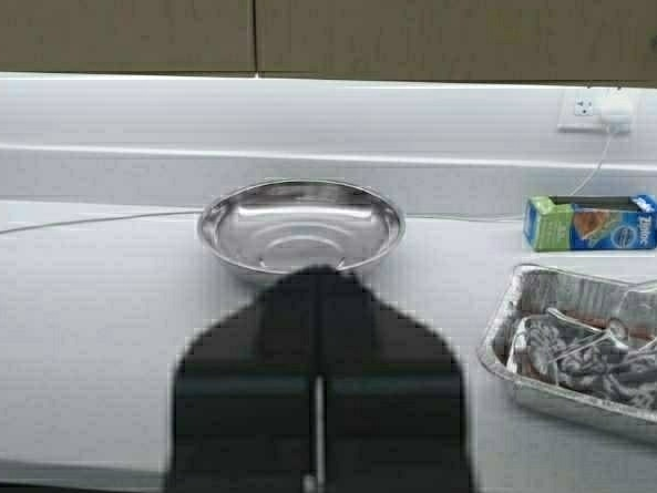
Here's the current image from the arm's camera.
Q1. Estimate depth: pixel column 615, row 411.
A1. Approx. 67.4 centimetres

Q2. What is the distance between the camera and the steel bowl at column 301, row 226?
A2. Approx. 104.2 centimetres

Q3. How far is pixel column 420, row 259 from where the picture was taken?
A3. Approx. 99.6 centimetres

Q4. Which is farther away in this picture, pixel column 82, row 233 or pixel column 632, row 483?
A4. Pixel column 82, row 233

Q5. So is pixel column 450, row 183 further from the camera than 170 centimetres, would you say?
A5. Nope

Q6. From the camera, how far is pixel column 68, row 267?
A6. Approx. 97.7 centimetres

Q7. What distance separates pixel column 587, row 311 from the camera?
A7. Approx. 86.3 centimetres

